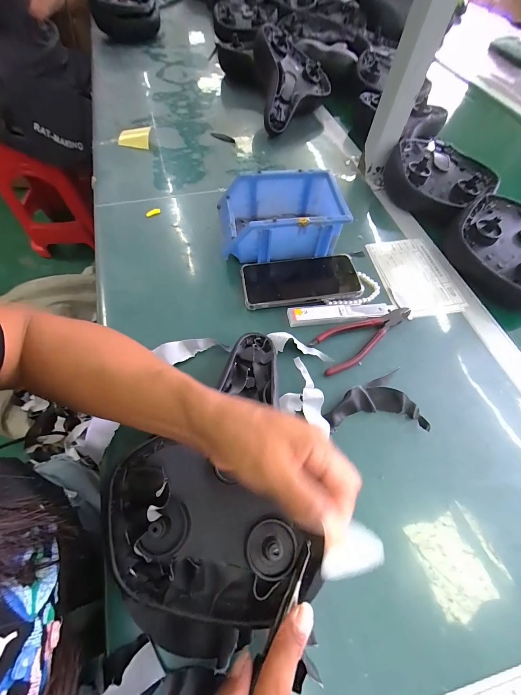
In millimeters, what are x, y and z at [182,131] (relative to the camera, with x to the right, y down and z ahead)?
(-175, -485, 641)

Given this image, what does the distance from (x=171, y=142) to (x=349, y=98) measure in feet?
1.693

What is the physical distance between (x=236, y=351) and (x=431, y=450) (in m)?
0.245

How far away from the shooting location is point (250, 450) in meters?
0.175

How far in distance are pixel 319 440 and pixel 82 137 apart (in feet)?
5.146

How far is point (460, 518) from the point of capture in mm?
289

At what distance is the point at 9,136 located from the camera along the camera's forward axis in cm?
102.1

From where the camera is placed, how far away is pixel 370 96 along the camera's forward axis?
25.94 inches

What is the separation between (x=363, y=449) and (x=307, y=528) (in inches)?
7.11

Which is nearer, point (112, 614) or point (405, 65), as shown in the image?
point (112, 614)

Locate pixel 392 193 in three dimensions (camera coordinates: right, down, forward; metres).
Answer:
(0.247, -0.289, 0.534)

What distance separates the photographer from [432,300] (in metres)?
0.423

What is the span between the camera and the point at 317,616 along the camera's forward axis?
0.821ft

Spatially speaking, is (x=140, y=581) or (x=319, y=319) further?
(x=319, y=319)

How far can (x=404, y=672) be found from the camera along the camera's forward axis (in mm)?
232

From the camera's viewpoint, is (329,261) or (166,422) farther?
(329,261)

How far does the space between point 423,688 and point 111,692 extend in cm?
24.4

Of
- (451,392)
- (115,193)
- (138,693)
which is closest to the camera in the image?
(138,693)

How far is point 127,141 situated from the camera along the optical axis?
0.613 meters

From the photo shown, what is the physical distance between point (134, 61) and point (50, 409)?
3.464 feet

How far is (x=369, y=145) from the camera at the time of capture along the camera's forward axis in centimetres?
52.9

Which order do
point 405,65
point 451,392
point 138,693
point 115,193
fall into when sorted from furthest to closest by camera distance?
1. point 115,193
2. point 405,65
3. point 451,392
4. point 138,693

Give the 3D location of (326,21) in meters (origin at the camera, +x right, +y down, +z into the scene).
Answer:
(0.217, -1.080, 0.945)
